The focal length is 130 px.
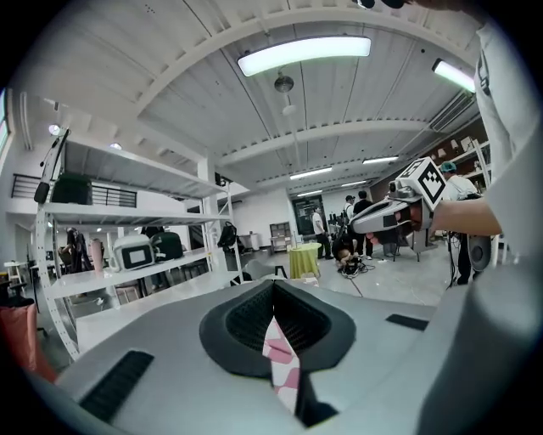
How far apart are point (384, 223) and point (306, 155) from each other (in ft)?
11.69

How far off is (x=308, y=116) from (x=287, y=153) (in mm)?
1192

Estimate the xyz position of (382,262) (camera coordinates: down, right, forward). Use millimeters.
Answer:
(1011, 2429, 2239)

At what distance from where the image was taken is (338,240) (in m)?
2.68

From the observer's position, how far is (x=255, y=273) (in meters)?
1.55

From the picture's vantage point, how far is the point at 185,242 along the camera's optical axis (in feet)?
11.83

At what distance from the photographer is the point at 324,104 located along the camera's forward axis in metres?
1.59

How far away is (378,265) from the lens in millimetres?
2150

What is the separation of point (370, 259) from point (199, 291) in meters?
3.47

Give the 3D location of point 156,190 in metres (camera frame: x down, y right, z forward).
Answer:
(-0.334, -1.498, 1.301)

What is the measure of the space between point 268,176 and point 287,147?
1652 millimetres

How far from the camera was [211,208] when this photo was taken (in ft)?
7.09

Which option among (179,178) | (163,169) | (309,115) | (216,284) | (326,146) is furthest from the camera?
(326,146)

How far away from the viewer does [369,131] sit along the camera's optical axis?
198.2 centimetres

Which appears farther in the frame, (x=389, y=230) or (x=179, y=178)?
(x=179, y=178)

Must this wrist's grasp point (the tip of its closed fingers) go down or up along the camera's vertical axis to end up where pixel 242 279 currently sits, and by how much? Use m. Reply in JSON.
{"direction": "down", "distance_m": 0.922}

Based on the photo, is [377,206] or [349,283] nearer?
[377,206]

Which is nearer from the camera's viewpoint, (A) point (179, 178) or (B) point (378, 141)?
(A) point (179, 178)

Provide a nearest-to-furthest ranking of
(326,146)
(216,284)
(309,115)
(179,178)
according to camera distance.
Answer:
(179,178)
(216,284)
(309,115)
(326,146)

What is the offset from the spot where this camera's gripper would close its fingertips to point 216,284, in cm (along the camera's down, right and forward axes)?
(78.2, -69.7, 129.1)

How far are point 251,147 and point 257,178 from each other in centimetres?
191.2

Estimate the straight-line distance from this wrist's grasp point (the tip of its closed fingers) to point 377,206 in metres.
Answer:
0.25

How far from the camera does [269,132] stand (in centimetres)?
220.9

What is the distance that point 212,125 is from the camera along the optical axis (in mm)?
1714

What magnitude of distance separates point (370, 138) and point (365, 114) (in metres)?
1.05

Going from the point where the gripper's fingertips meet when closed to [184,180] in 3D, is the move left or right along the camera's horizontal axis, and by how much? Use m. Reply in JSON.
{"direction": "left", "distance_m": 0.997}

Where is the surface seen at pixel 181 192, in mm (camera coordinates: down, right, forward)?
(-349, -1319, 1601)
